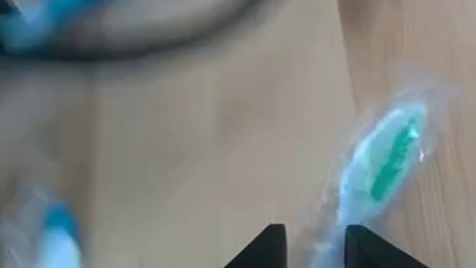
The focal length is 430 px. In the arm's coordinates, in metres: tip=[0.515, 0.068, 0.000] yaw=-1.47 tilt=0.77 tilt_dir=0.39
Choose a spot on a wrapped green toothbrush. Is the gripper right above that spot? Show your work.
Wrapped green toothbrush: pixel (375, 167)
Spot straight below the gripper: (321, 247)
Offset right in the image ≈ 0.016 m
Offset up in the image ≈ 0.020 m
Image right, in the arm's axes = (cos(yaw), sin(yaw)) = (cos(-1.47), sin(-1.47)) = (0.101, -0.995)
Image up, in the arm's axes = (-sin(yaw), cos(yaw)) = (0.995, 0.101)
Move = offset right × image right + offset up × image up = 0.016 × (0.101, -0.995) + 0.020 × (0.995, 0.101) = (0.022, -0.014) m
New position = tip + move = (0.515, 0.068) + (0.022, -0.014) = (0.537, 0.054) m
Distance to move = √(0.022² + (-0.014)²) = 0.026 m
Lined up (within 0.02 m)? 0.026 ≥ 0.02, so no
